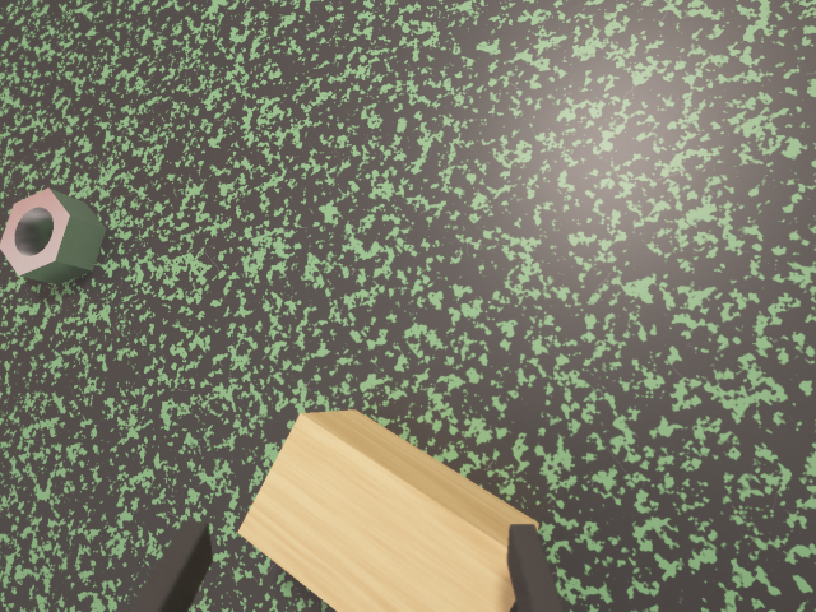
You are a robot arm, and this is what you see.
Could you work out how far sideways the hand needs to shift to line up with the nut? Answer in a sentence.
I'd say 15.1 cm to the left.
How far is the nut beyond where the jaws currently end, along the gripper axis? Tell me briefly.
Close to 14.5 cm.
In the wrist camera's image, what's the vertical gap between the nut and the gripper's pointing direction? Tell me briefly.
Around 4.0 cm up, I think.
